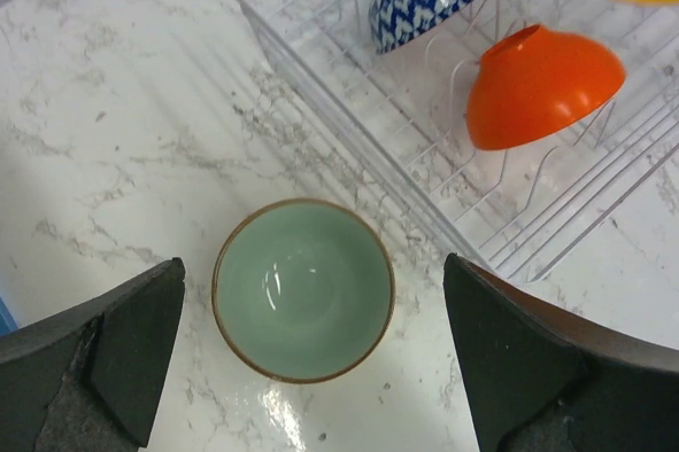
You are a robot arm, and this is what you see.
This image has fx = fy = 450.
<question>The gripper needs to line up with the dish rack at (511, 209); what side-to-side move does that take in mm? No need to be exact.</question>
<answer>right by 172</answer>
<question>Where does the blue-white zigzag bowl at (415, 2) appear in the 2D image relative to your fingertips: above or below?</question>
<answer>above</answer>
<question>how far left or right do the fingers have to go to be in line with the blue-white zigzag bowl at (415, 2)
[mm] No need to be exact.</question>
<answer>right by 72</answer>
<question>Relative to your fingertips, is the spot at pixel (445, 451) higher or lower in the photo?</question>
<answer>lower</answer>
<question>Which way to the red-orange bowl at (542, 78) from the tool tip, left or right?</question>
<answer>right</answer>
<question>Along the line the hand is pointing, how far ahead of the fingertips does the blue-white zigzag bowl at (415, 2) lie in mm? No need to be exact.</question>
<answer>242</answer>
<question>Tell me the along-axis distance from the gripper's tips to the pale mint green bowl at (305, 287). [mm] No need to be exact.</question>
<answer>93</answer>
